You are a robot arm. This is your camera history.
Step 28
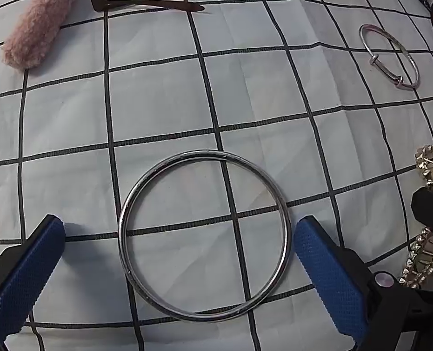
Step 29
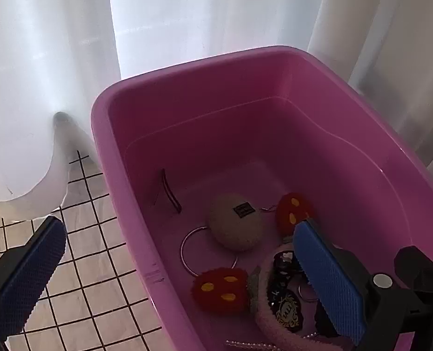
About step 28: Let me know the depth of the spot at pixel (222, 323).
4.2 in.
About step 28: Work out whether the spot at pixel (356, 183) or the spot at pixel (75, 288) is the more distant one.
The spot at pixel (356, 183).
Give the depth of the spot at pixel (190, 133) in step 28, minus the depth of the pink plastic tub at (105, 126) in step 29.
-3.2 in.
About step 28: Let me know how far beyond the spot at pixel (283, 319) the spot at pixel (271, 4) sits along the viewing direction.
1.4 in.
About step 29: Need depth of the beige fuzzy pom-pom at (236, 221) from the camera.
13.0 in.
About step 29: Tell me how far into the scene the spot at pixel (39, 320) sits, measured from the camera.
10.5 in.
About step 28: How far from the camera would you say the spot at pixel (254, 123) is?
5.0 in.
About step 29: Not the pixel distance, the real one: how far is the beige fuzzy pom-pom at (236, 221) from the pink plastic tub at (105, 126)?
7.4 in.
